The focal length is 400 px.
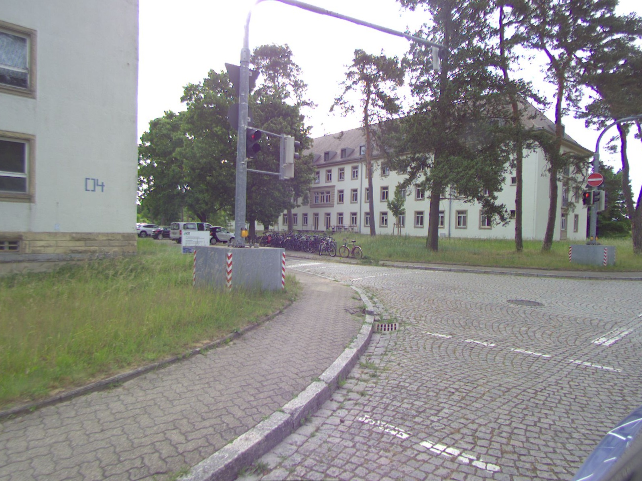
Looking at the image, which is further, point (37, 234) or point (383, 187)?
point (383, 187)

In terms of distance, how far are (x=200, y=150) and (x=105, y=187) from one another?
12530 millimetres

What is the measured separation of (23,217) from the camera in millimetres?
13064

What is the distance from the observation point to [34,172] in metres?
13.2

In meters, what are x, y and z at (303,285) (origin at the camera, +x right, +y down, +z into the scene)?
(-0.44, 1.11, 10.25)

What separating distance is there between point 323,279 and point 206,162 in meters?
16.9

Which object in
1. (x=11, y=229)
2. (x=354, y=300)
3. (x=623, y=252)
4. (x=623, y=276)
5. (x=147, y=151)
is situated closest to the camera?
(x=354, y=300)

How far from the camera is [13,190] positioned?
1525cm

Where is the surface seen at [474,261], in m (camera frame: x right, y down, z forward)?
(6.90, 0.93, 18.30)

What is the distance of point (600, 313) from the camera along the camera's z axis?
7.86m

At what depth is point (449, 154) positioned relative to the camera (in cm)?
2096

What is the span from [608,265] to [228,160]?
21702mm

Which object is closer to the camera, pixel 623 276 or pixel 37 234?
pixel 37 234

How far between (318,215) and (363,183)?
10864 millimetres

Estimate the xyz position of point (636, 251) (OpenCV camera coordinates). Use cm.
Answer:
(1724, 56, 2273)

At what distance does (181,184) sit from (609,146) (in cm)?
5006

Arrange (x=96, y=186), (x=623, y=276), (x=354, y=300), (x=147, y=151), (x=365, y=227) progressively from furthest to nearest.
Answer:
(x=365, y=227), (x=147, y=151), (x=623, y=276), (x=96, y=186), (x=354, y=300)

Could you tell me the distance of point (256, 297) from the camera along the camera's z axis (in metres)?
7.33

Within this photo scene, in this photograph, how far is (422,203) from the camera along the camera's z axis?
5246cm

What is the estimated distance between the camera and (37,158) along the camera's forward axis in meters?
13.3

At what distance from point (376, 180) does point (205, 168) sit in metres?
35.1

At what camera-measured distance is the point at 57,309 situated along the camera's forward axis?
551 cm

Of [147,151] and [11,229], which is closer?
[11,229]
